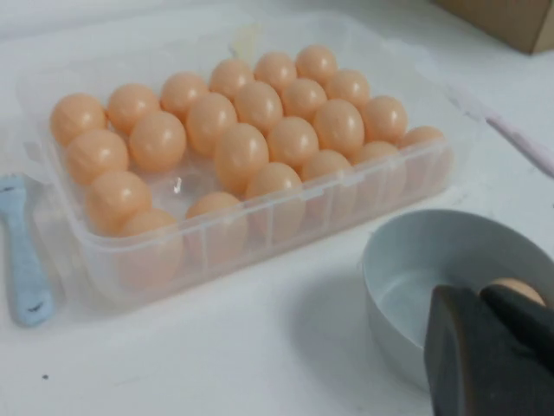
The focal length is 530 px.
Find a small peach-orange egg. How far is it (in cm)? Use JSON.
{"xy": [78, 113], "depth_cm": 42.2}
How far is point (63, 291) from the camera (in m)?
0.360
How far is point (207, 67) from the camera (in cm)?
50.0
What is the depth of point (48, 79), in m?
0.438
